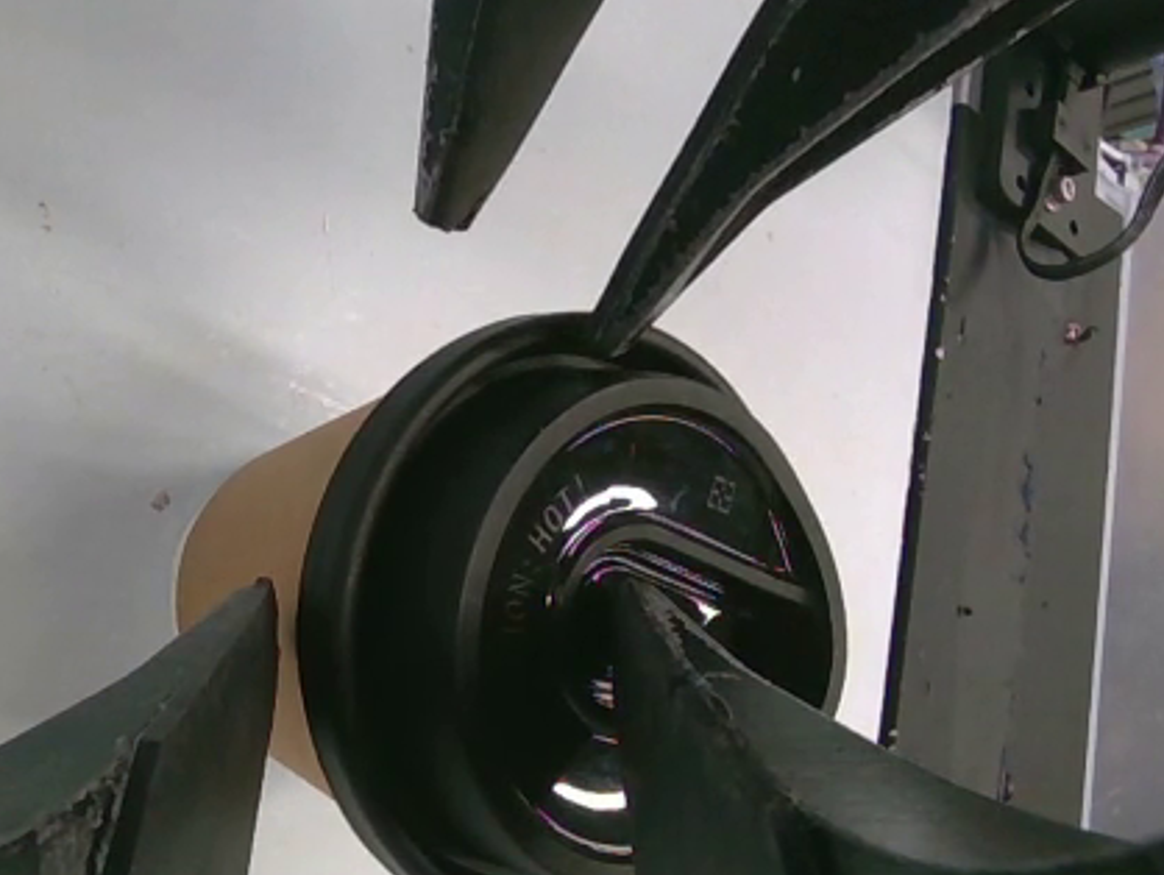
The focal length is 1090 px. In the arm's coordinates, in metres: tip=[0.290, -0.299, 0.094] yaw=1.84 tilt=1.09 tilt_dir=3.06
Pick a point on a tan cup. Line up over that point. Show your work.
Tan cup: pixel (252, 533)
Going straight down, the gripper lands at: (436, 614)
Gap right in the picture ≈ -0.009 m
Gap up in the picture ≈ 0.014 m
Picture right, in the arm's axes = (cos(yaw), sin(yaw)) = (cos(1.84), sin(1.84)) = (-0.266, 0.964)
Picture up, in the arm's axes = (-sin(yaw), cos(yaw)) = (-0.964, -0.266)
Move = gap right × picture right + gap up × picture up = -0.009 × (-0.266, 0.964) + 0.014 × (-0.964, -0.266) = (-0.011, -0.012) m
Goal = tip + move = (0.290, -0.299) + (-0.011, -0.012) = (0.279, -0.311) m
Distance to move = √((-0.011)² + (-0.012)²) = 0.016 m
Lined up already (within 0.02 m)? 0.016 < 0.02, so yes
